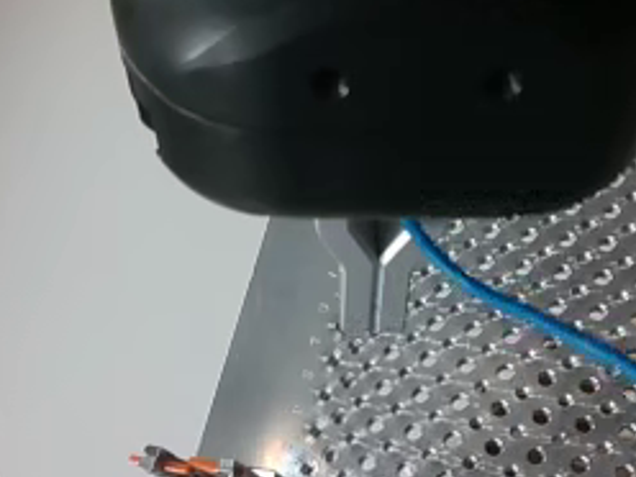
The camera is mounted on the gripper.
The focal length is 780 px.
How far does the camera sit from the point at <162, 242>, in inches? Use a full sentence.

Looking through the camera, the point at <162, 242> is about 49.6 inches away.

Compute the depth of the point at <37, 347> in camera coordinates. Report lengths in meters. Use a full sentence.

The point at <37, 347> lies at roughly 1.224 meters from the camera.

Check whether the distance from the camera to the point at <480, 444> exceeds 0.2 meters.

yes

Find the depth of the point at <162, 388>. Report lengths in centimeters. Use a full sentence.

The depth of the point at <162, 388> is 113.5 centimeters.

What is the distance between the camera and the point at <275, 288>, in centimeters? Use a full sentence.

Seen from the camera, the point at <275, 288> lies at a depth of 45.0 centimeters.

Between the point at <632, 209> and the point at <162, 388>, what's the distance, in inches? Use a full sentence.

As the crow flies, the point at <632, 209> to the point at <162, 388> is 33.4 inches.

